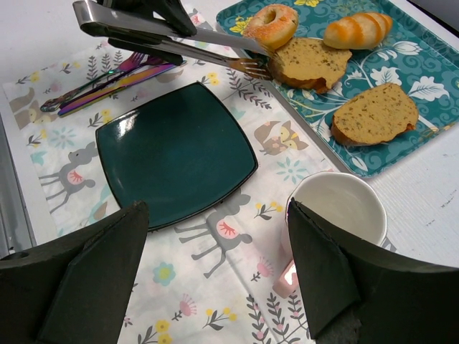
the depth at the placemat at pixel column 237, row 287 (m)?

0.318 m

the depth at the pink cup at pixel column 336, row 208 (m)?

0.253 m

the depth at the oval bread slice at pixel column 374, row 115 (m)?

0.370 m

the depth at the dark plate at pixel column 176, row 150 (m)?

0.378 m

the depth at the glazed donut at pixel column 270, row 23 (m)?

0.409 m

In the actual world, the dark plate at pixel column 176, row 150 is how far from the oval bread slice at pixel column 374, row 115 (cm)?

26.9 cm

